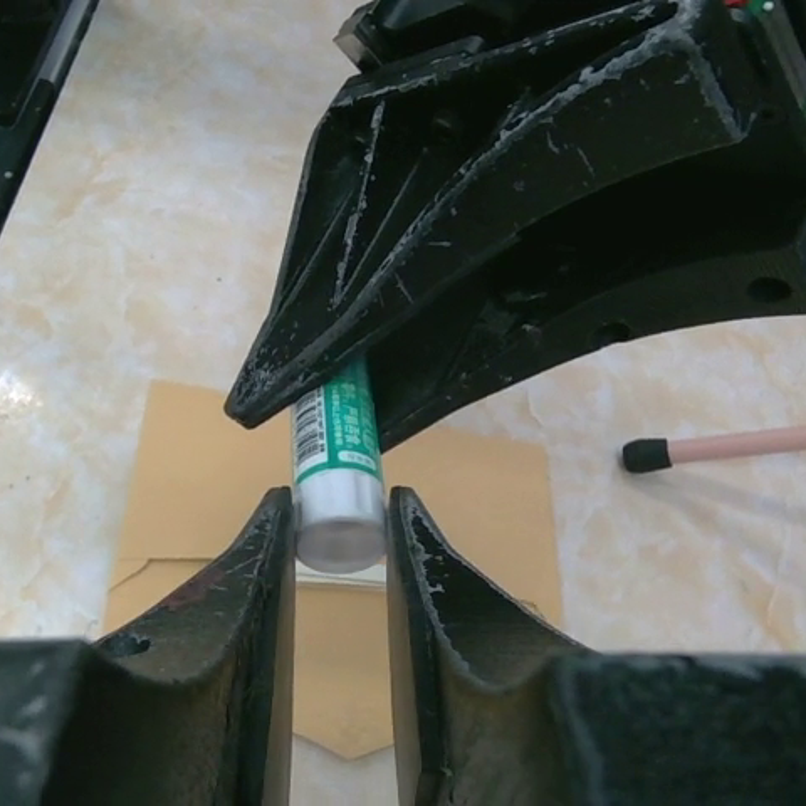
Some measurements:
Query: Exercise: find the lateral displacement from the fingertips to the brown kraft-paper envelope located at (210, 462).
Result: Left 0.072 m.
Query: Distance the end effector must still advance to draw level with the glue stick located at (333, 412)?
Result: About 0.019 m.
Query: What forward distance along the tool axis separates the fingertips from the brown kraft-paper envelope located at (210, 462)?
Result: About 0.128 m.
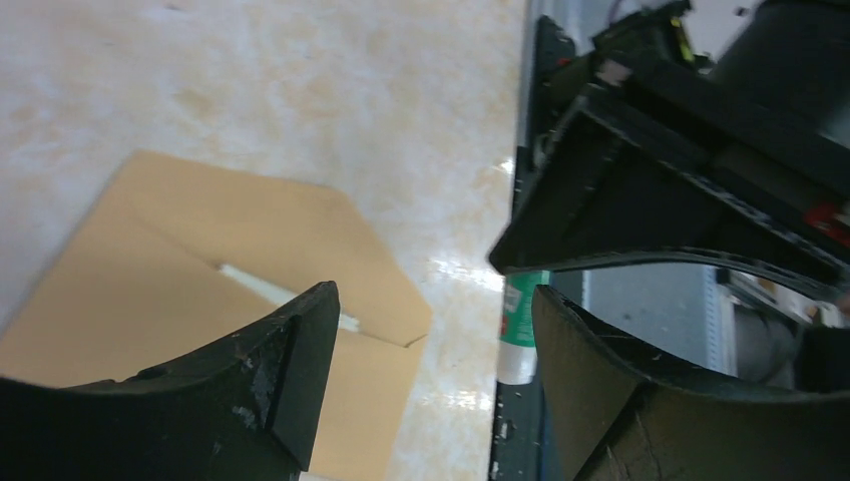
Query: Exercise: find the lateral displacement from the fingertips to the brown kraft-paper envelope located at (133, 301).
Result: Left 0.151 m.
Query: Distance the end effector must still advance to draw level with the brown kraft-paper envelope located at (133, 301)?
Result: About 0.035 m.
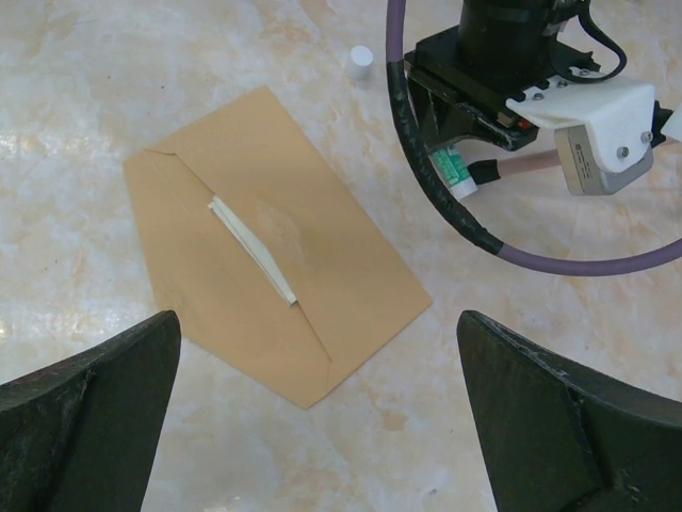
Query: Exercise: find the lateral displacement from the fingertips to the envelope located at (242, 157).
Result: Left 0.064 m.
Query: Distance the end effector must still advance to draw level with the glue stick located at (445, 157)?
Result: About 0.230 m.
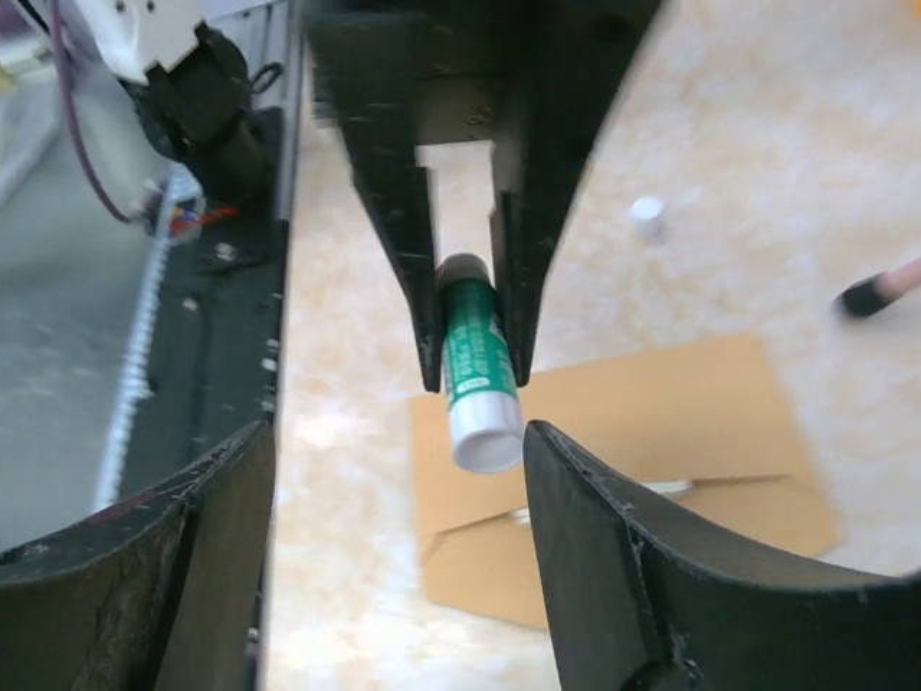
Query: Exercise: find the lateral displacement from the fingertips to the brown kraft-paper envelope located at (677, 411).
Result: Right 0.157 m.
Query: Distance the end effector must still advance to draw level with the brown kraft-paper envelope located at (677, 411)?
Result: About 0.126 m.
